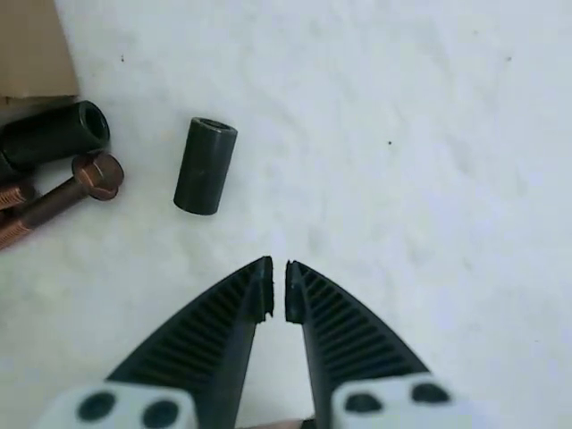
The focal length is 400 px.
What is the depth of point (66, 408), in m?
0.072
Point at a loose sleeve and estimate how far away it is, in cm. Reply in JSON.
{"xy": [204, 166], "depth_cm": 14.7}
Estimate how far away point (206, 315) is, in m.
0.103
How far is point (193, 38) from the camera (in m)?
0.148
